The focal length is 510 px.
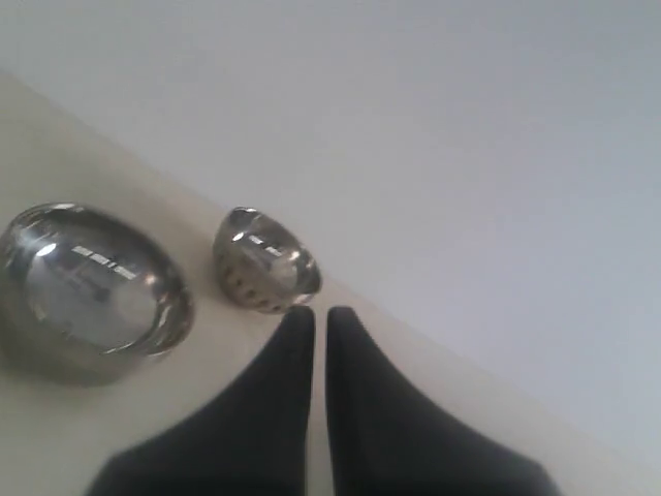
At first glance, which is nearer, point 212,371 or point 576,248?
point 212,371

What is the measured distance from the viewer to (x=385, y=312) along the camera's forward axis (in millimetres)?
828

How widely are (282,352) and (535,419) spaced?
38.65 inches

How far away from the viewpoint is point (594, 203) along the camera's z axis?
0.77m

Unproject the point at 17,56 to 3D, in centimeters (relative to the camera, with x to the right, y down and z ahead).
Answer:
(-35.6, -19.3, 58.6)

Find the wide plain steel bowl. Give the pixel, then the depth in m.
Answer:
(94,292), 0.384 m

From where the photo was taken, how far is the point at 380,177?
71.1 cm

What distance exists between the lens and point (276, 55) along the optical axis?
2.006 feet

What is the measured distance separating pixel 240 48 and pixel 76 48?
184 mm

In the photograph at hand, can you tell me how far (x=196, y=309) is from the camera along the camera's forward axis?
19.52 inches

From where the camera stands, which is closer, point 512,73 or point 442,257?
point 512,73

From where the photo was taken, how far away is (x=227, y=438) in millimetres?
61

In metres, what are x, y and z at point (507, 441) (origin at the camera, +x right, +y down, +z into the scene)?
(0.268, 0.325, 0.770)

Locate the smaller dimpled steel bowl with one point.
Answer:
(265, 261)

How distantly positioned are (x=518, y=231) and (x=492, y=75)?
0.835 ft

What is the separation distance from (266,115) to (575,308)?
614 mm

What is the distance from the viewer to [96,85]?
2.007ft

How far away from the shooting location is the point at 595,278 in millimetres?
843

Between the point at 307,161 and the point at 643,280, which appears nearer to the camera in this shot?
the point at 307,161
